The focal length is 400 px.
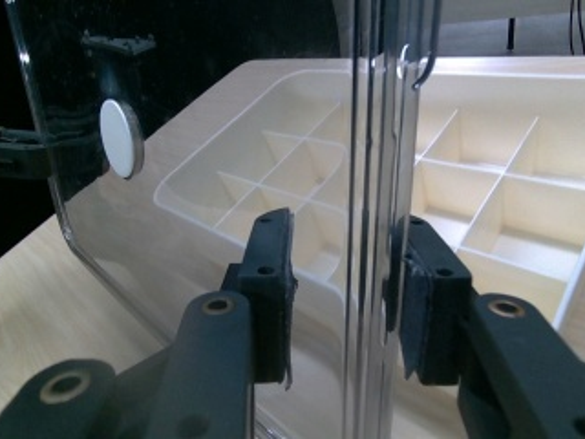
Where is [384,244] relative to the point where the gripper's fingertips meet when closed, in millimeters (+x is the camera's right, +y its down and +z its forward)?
(7, -2, -33)

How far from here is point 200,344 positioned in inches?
2.42

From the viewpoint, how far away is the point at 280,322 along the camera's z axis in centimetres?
7.7

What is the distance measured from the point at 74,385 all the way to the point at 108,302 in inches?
13.80

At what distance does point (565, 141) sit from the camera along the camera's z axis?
0.865 ft

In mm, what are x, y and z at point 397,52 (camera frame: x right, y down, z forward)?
(18, -29, 68)

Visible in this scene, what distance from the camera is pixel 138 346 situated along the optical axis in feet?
1.05

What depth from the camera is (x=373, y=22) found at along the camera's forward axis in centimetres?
6.6

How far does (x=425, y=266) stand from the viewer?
0.08 metres

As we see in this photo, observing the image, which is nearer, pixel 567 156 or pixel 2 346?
pixel 567 156

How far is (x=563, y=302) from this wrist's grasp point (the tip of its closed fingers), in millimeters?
106

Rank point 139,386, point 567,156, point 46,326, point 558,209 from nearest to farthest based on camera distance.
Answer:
point 139,386, point 558,209, point 567,156, point 46,326

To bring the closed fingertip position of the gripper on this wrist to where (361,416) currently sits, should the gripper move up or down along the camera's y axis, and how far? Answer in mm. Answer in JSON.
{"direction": "down", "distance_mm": 39}

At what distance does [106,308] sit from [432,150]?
314 mm

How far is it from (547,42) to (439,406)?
1.63 metres

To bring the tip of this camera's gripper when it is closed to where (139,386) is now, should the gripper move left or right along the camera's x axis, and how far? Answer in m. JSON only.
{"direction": "left", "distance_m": 0.036}

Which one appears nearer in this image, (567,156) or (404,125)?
(404,125)

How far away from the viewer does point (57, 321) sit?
1.264ft

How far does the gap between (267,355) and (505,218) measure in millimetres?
237

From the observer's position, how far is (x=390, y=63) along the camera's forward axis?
68mm

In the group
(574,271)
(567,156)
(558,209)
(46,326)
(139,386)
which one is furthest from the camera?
(46,326)

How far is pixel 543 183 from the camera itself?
22.6cm

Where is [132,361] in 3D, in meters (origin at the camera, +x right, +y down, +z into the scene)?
(-0.125, 0.111, 0.312)

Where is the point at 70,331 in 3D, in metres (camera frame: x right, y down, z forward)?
(-0.203, 0.103, 0.366)

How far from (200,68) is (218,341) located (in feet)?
0.37

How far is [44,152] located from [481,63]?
0.43 metres
